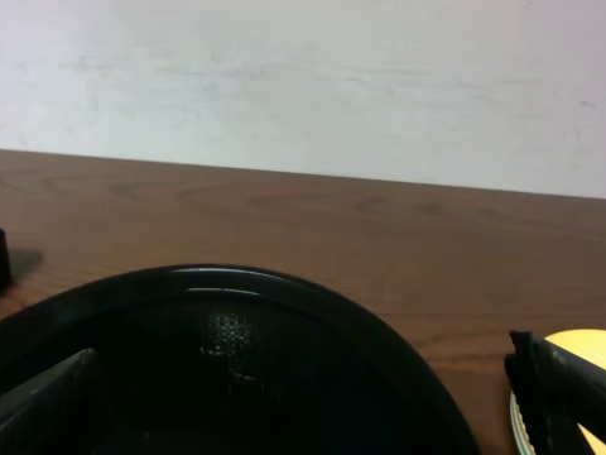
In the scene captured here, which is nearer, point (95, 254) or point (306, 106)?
point (95, 254)

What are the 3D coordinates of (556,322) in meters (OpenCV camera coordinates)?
(0.222, 0.084, 0.360)

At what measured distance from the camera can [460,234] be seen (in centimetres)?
48.5

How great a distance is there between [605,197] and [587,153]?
3.02 inches

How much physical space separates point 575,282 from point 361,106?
0.325 metres

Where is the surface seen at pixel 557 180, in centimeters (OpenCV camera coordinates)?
(35.4, -6.6, 57.2)

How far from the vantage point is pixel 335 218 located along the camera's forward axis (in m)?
0.506

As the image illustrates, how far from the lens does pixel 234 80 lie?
0.559 m

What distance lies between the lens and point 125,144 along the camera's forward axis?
0.631 meters

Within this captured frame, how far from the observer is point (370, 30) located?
50.8 centimetres

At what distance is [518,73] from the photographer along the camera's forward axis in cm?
51.1

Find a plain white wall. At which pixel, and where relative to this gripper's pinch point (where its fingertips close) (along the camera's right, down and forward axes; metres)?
[301,76], offset (-0.001, -0.236, 0.451)

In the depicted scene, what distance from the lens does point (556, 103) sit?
1.715ft

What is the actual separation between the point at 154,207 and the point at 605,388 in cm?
50.4

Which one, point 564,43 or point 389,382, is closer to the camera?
point 389,382

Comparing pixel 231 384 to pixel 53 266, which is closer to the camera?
pixel 231 384

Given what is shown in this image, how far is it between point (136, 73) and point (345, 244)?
0.385 m

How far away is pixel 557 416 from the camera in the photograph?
0.268 feet
